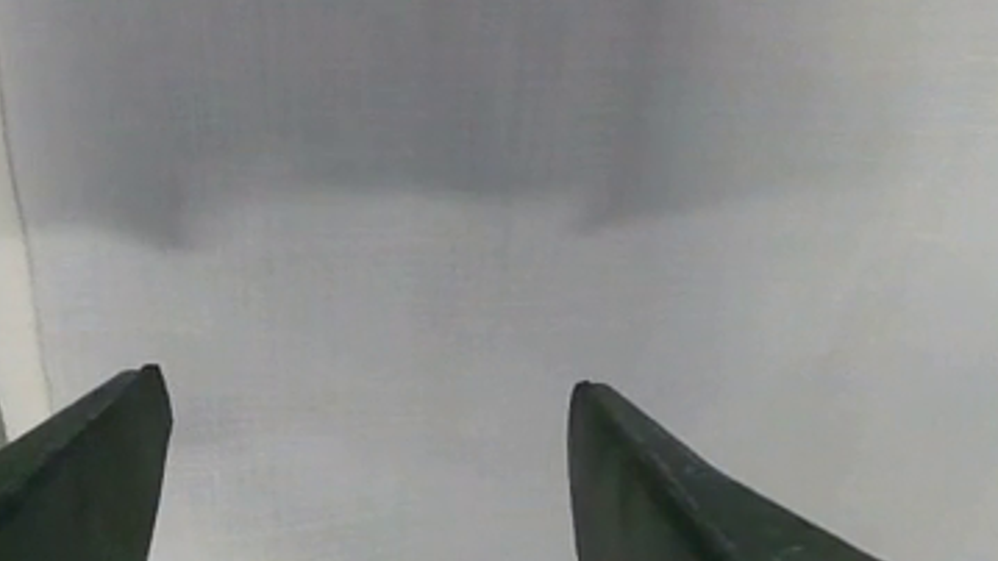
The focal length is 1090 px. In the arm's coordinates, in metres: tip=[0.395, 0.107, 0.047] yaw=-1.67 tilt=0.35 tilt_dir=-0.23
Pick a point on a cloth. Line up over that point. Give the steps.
Cloth: at (740, 12)
Going straight down, the gripper lands at: (363, 271)
Gap right in the image ≈ 0.055 m
Gap up in the image ≈ 0.045 m
Image right, in the arm's axes = (cos(yaw), sin(yaw)) = (cos(-1.67), sin(-1.67)) = (-0.099, -0.995)
Image up, in the arm's axes = (-sin(yaw), cos(yaw)) = (0.995, -0.099)
Move = gap right × image right + gap up × image up = 0.055 × (-0.099, -0.995) + 0.045 × (0.995, -0.099) = (0.039, -0.059) m
Target = tip + move = (0.395, 0.107) + (0.039, -0.059) = (0.434, 0.048) m
Distance to move = √(0.039² + (-0.059)²) = 0.071 m
Already lined up (within 0.02 m)? 0.071 ≥ 0.02, so no
